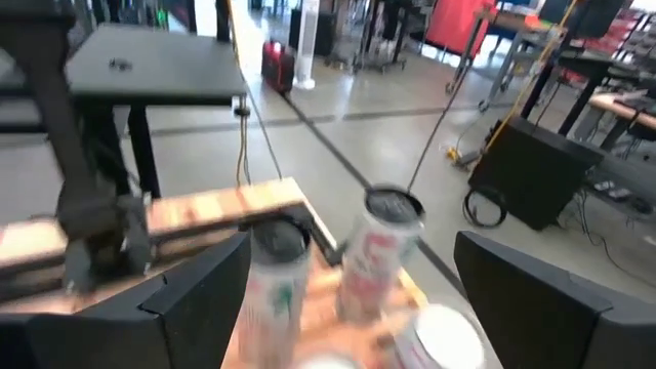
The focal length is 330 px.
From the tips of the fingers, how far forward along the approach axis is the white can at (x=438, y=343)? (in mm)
83mm

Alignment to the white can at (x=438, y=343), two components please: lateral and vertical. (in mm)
right by 69mm, down by 130mm

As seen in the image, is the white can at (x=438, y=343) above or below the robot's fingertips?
below

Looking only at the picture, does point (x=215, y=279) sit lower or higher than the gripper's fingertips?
lower

